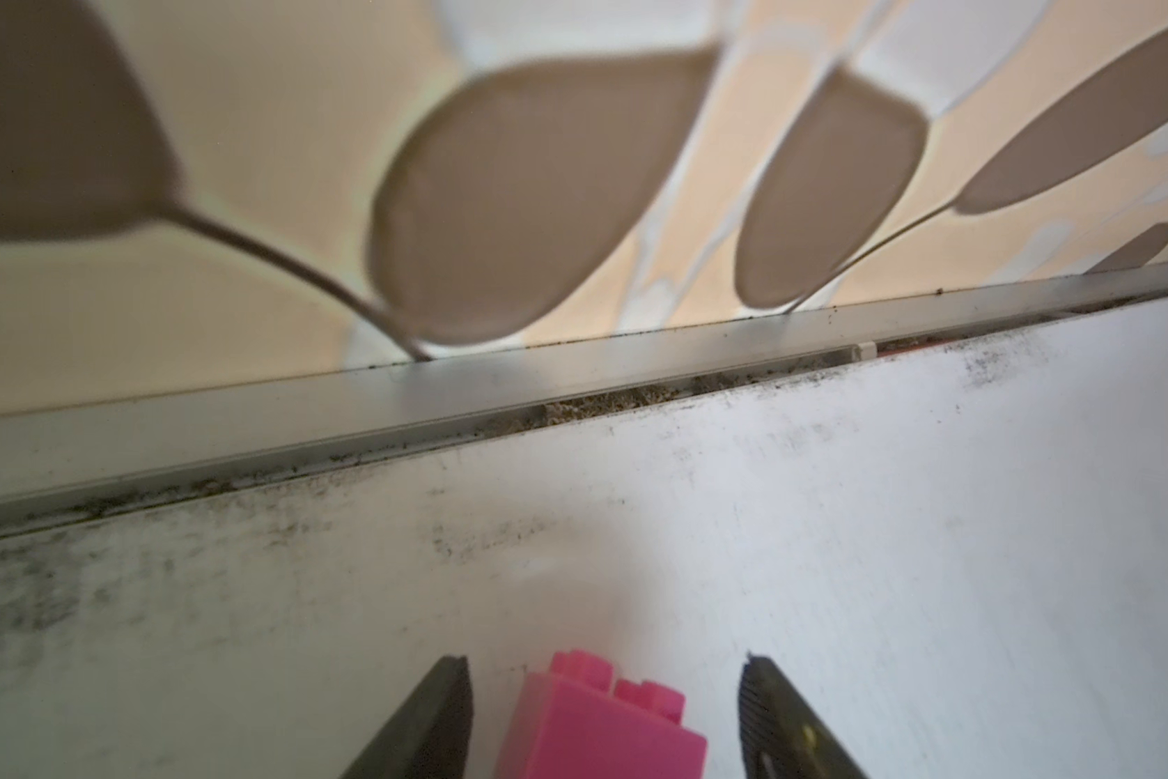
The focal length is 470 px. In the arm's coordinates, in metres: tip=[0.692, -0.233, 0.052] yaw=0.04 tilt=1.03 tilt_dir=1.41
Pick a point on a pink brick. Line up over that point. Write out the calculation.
Pink brick: pixel (612, 753)
Where the gripper would land: (605, 681)
Gap right in the image ≈ -0.001 m
Gap up in the image ≈ -0.011 m
Image right, in the arm's axes = (cos(yaw), sin(yaw)) = (cos(0.04), sin(0.04)) = (0.999, 0.040)
Image up, in the arm's axes = (-sin(yaw), cos(yaw)) = (-0.040, 0.999)
Move = gap right * image right + gap up * image up = -0.001 * (0.999, 0.040) + (-0.011) * (-0.040, 0.999) = (-0.001, -0.011) m
New position = tip + move = (0.692, -0.233) + (-0.001, -0.011) = (0.691, -0.244) m
Length of the move = sqrt((-0.001)^2 + (-0.011)^2) = 0.011 m
Already lined up (within 0.02 m)? 0.011 < 0.02, so yes
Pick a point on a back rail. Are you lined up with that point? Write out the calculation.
Back rail: pixel (446, 413)
Where the gripper would land: (605, 681)
Gap right in the image ≈ -0.040 m
Gap up in the image ≈ 0.066 m
Image right, in the arm's axes = (cos(yaw), sin(yaw)) = (cos(0.04), sin(0.04)) = (0.999, 0.040)
Image up, in the arm's axes = (-sin(yaw), cos(yaw)) = (-0.040, 0.999)
Move = gap right * image right + gap up * image up = -0.040 * (0.999, 0.040) + 0.066 * (-0.040, 0.999) = (-0.043, 0.064) m
New position = tip + move = (0.692, -0.233) + (-0.043, 0.064) = (0.649, -0.169) m
Length of the move = sqrt((-0.043)^2 + 0.064^2) = 0.077 m
Lined up (within 0.02 m)? 0.077 >= 0.02, so no
